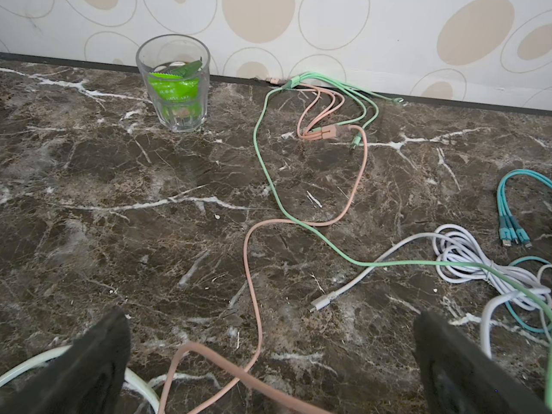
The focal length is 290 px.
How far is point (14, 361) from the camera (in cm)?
23.7
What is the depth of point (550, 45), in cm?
46.1
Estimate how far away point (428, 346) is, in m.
0.09
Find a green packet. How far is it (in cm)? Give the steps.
Location: (176, 90)
Edges: (155, 90), (199, 78)
Span in the image = sqrt((199 - 155)^2 + (90 - 78)^2) = 46 px
Actual span: about 5.3 cm
Depth = focal length * actual span / span in the image = 290 * 5.3 / 46 = 33.4 cm
